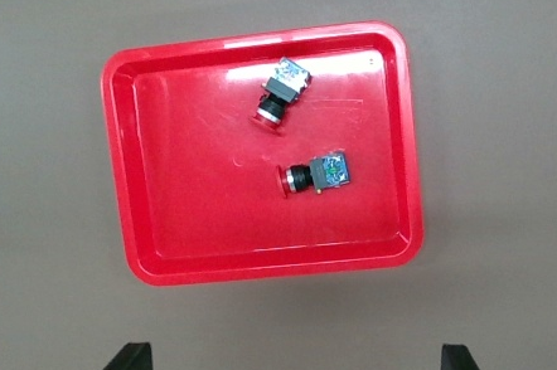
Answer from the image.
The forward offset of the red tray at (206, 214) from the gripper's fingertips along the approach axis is 39.6 cm.
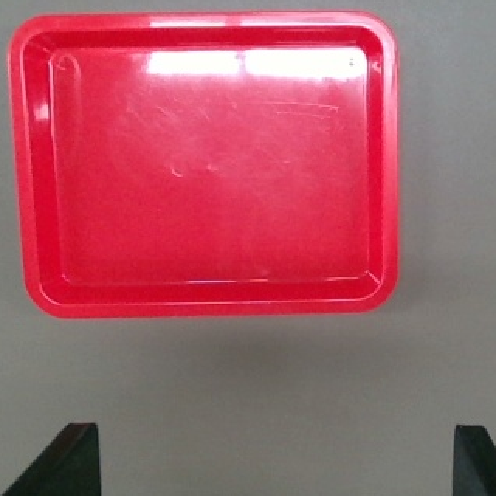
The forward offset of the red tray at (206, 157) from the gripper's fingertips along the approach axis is 38.7 cm.
